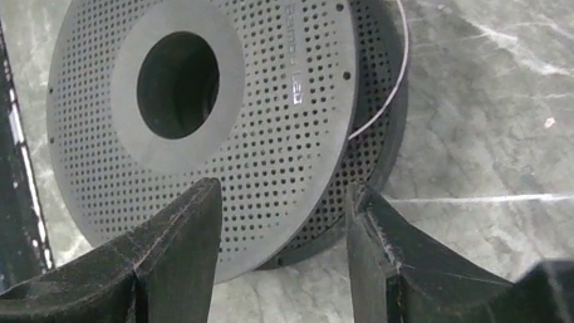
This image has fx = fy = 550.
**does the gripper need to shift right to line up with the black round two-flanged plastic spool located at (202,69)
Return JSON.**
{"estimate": false}

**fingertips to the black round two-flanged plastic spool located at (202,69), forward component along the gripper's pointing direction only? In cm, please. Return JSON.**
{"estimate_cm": 13.7}

